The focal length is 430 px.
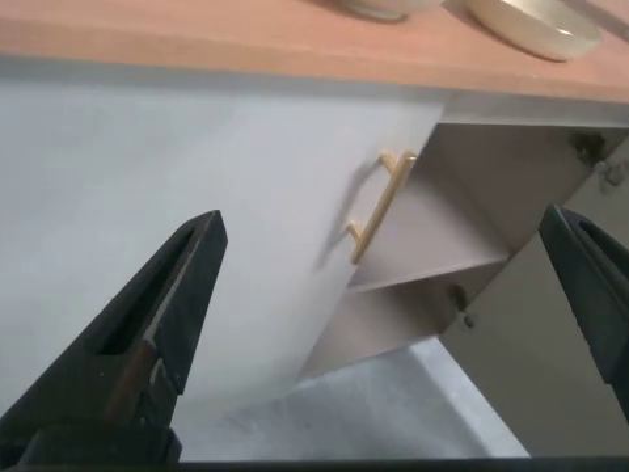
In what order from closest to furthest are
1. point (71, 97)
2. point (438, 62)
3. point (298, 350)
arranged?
point (71, 97), point (438, 62), point (298, 350)

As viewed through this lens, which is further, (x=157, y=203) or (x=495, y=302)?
(x=495, y=302)

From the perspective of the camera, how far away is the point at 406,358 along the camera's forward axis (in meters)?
1.03

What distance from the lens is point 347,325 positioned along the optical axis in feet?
2.94

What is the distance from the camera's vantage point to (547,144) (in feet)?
2.19

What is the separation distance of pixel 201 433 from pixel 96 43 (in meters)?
0.79

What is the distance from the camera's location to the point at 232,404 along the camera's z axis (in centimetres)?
71.7

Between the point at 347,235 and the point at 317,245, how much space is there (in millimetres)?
35

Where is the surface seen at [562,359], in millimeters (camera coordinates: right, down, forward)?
(439, 219, 705)

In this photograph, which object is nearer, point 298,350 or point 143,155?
point 143,155

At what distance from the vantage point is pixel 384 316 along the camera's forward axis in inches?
36.77

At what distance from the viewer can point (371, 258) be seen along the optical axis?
0.66 m

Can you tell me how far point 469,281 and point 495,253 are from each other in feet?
0.40

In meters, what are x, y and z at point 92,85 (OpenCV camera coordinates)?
(-0.101, -0.069, 0.204)

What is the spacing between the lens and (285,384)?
0.75 meters

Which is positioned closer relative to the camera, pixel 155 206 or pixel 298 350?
pixel 155 206

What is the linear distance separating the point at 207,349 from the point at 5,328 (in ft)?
0.72

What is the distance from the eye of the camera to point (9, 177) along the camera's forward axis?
228 millimetres

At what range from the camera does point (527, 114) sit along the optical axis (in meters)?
0.41

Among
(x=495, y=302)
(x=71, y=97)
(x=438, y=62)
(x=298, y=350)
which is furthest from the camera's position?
(x=495, y=302)

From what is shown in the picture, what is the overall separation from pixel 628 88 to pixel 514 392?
628 mm

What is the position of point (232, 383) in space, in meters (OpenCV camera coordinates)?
(-0.120, 0.219, 0.640)

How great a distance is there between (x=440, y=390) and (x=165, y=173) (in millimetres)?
920
